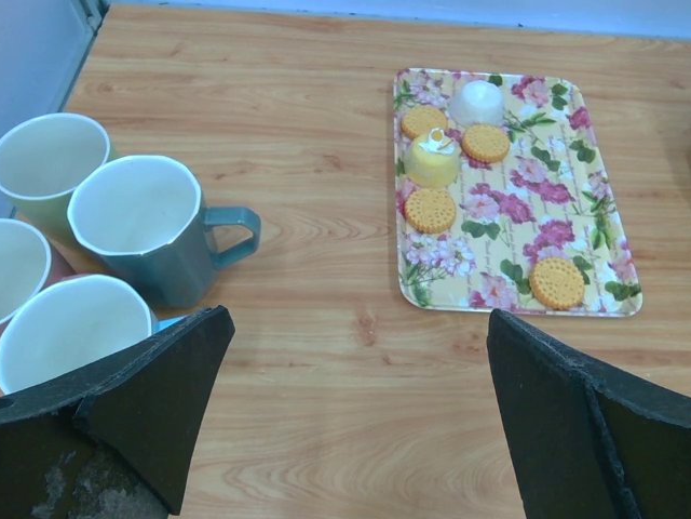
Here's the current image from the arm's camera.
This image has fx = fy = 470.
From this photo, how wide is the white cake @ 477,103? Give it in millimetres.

Roughly 55 millimetres.

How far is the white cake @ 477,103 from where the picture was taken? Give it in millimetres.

Roughly 485 millimetres from the viewpoint.

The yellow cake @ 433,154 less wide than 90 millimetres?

yep

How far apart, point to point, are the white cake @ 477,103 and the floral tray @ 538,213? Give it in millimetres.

It's about 133 millimetres.

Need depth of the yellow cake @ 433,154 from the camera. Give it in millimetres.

Close to 442 millimetres.

